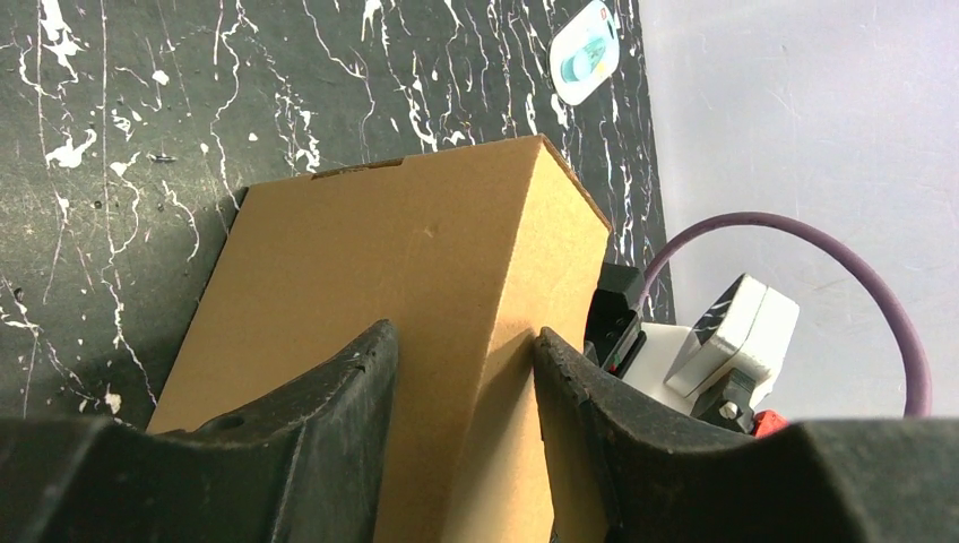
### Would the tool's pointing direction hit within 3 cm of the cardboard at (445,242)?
yes

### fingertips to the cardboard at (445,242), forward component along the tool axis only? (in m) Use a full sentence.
The axial distance from the jaws to the cardboard at (445,242) is 0.021 m.

